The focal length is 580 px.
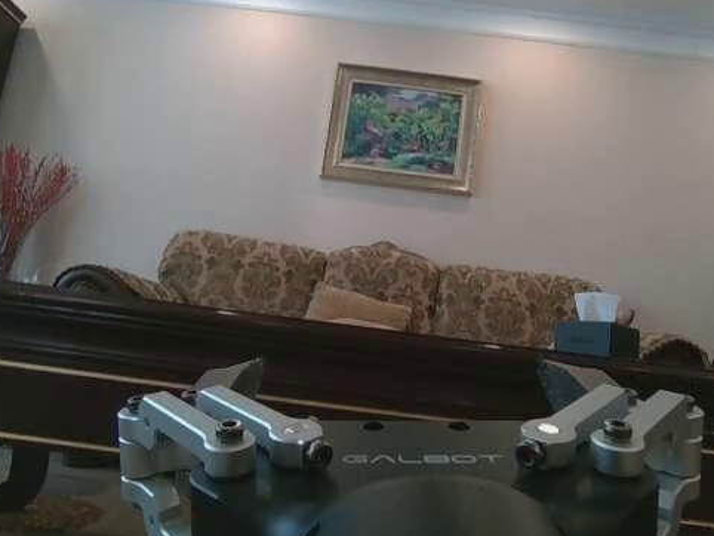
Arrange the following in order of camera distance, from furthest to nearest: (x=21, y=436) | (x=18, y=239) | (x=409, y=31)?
1. (x=409, y=31)
2. (x=18, y=239)
3. (x=21, y=436)

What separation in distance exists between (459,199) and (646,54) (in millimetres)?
1388

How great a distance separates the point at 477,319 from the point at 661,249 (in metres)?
1.150

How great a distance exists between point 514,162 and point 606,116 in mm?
587

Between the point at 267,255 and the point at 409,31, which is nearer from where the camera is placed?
the point at 267,255

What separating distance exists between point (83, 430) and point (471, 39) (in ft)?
9.887

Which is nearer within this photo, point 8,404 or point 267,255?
point 8,404

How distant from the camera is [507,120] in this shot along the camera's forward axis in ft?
10.174

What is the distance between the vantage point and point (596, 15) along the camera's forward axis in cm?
317.6

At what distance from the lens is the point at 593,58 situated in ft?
10.338

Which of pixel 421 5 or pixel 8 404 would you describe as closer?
pixel 8 404

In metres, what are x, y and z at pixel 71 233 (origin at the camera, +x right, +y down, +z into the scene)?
(-1.488, -0.185, 3.051)

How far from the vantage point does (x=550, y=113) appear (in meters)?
3.103

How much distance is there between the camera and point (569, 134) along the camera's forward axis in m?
3.079

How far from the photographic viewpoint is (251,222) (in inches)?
119.94

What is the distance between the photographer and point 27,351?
2.608 feet

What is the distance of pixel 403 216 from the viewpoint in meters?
3.033

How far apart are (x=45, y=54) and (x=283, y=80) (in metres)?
1.364

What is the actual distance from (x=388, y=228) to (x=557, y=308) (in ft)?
3.076

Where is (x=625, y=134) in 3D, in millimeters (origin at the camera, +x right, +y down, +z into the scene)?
(1468, -733, 3071)

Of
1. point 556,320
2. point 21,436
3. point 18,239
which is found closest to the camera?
point 21,436

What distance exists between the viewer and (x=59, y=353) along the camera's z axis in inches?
31.22

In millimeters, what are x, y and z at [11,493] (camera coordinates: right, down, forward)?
(-849, 554, 1466)
